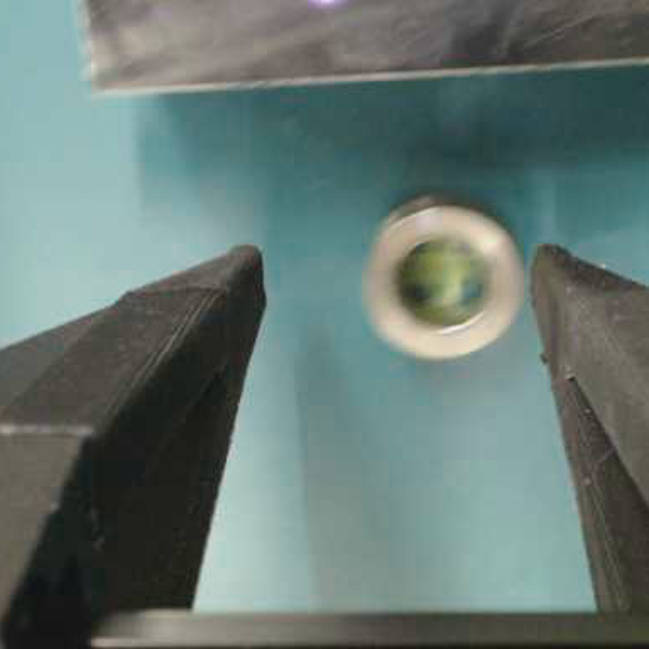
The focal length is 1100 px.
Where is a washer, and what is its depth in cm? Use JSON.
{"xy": [445, 278], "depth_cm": 18.0}
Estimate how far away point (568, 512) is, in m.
0.193
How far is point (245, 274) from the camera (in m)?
0.142
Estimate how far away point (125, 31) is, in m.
0.146
